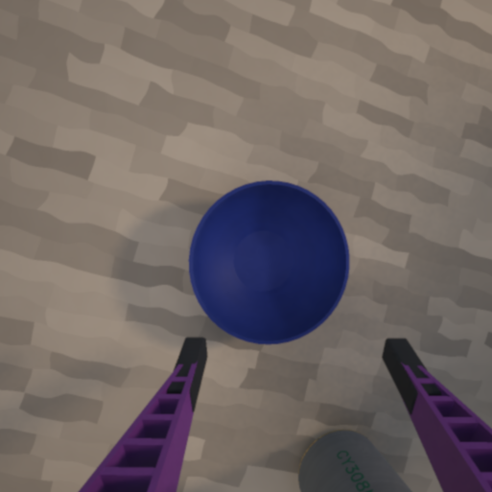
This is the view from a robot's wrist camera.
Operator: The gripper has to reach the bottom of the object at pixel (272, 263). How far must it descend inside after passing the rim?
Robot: around 31 mm
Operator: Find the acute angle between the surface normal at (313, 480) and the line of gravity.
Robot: around 90°
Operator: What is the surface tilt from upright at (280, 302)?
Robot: around 54°
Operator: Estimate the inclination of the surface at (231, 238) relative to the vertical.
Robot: around 56°
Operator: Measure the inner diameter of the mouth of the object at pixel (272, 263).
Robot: around 96 mm
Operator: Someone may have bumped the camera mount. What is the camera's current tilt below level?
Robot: around 83°
